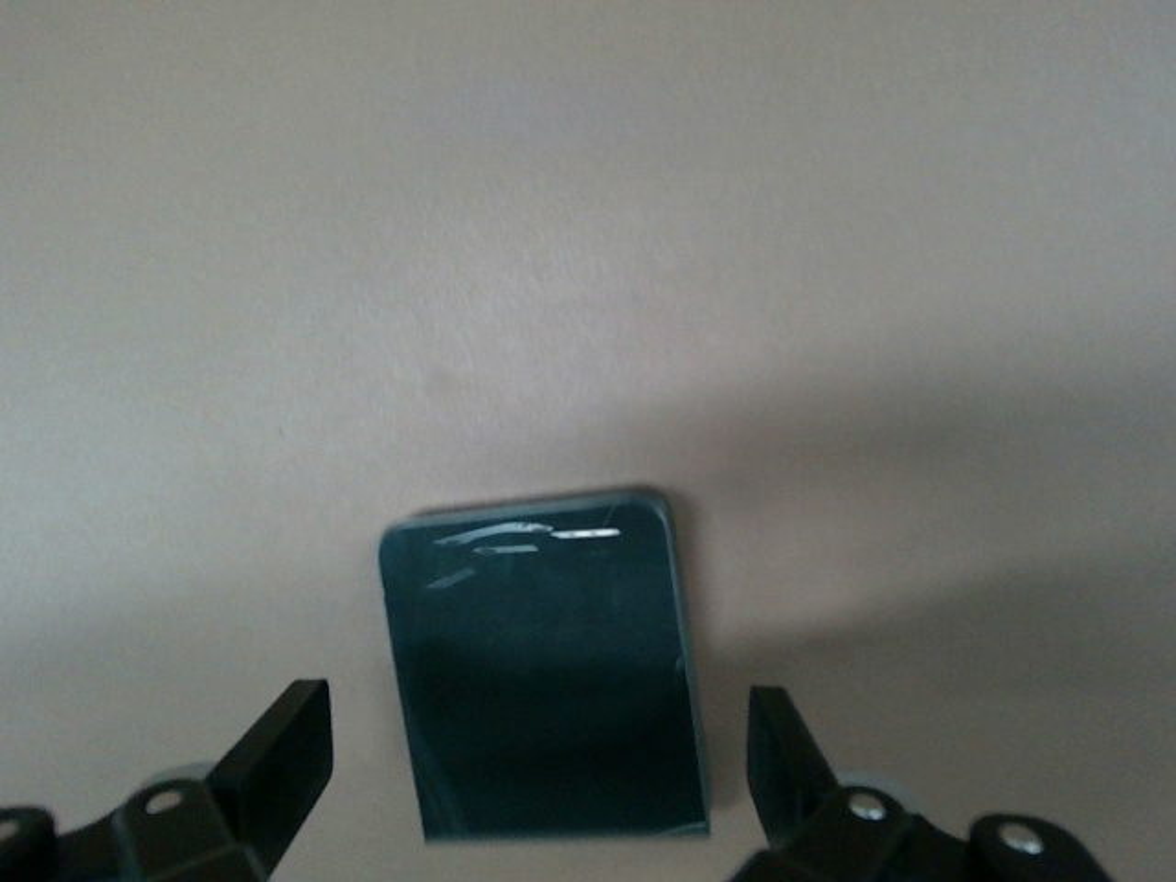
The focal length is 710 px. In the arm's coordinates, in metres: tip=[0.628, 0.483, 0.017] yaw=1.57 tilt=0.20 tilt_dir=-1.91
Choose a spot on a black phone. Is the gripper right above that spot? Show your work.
Black phone: at (542, 664)
Going straight down, the gripper lands at: (553, 689)
Offset right in the picture ~ -0.003 m
Offset up in the picture ~ 0.006 m
Picture right, in the arm's axes = (cos(yaw), sin(yaw)) = (cos(1.57), sin(1.57)) = (0.001, 1.000)
Picture up, in the arm's axes = (-sin(yaw), cos(yaw)) = (-1.000, 0.001)
Move = offset right * picture right + offset up * picture up = -0.003 * (0.001, 1.000) + 0.006 * (-1.000, 0.001) = (-0.006, -0.003) m
New position = tip + move = (0.628, 0.483) + (-0.006, -0.003) = (0.622, 0.480) m
Distance to move = sqrt((-0.006)**2 + (-0.003)**2) = 0.007 m
Lined up (within 0.02 m)? 0.007 < 0.02, so yes
